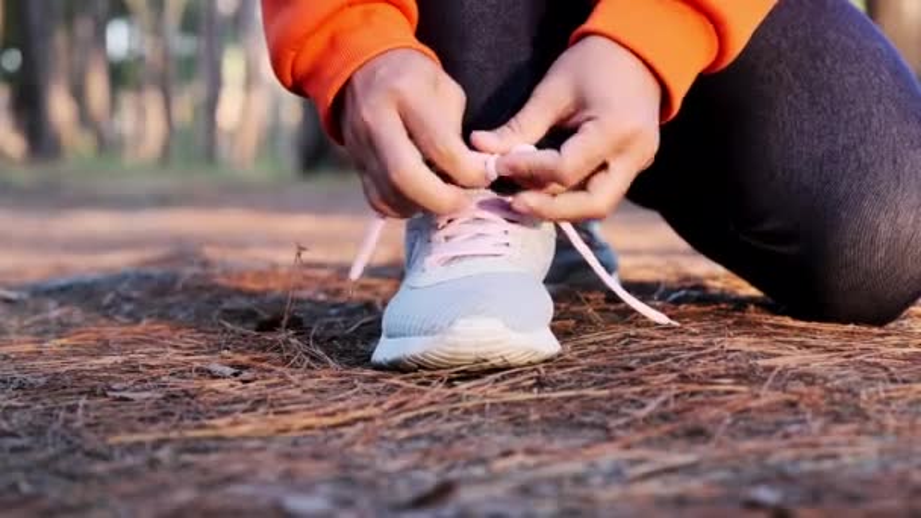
<question>What's the depth of the shoe sole at 467,347 in this frame? I need it in millimetres. Answer in JSON.</question>
<answer>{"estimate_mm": 990}</answer>
